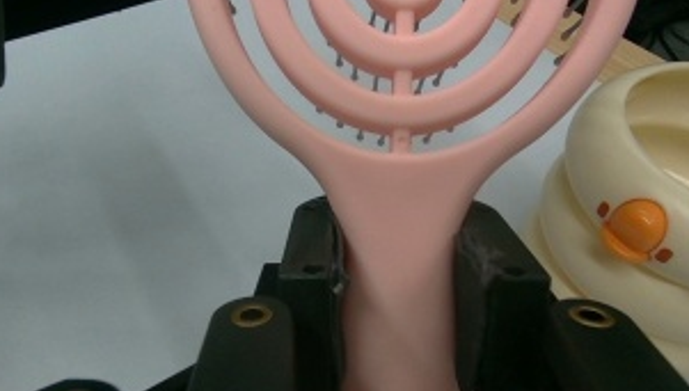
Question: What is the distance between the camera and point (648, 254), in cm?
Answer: 15.6 centimetres

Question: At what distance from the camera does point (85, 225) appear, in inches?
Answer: 10.3 inches

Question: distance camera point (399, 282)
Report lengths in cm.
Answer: 7.5 centimetres

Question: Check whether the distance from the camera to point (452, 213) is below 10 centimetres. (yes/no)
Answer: yes

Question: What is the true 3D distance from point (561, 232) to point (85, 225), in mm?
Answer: 232 millimetres

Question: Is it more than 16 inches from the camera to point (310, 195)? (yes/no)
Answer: no

